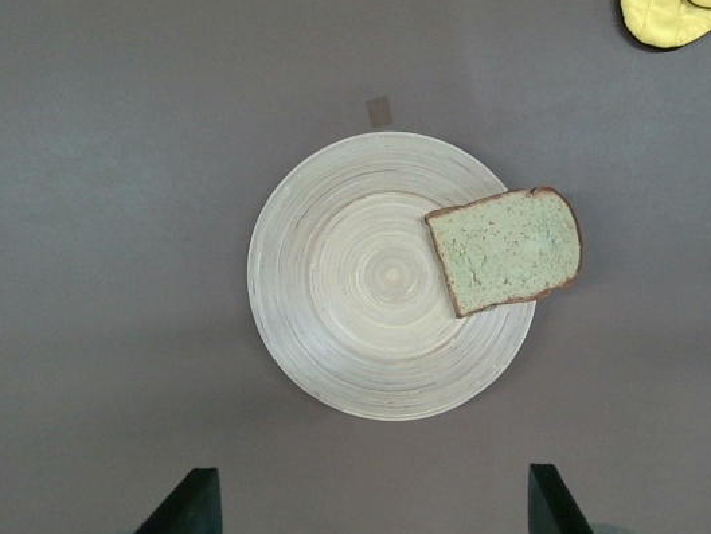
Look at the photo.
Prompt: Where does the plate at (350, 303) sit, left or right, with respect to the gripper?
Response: Left

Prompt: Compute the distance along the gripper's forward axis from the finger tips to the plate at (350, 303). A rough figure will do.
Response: Around 41 cm

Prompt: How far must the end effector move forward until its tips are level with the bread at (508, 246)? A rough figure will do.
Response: Around 36 cm

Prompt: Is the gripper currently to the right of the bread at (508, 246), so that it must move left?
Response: No

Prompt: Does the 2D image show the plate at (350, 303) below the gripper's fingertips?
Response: No

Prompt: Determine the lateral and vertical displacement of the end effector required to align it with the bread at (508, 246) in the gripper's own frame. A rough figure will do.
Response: 11 cm to the right; 6 cm up

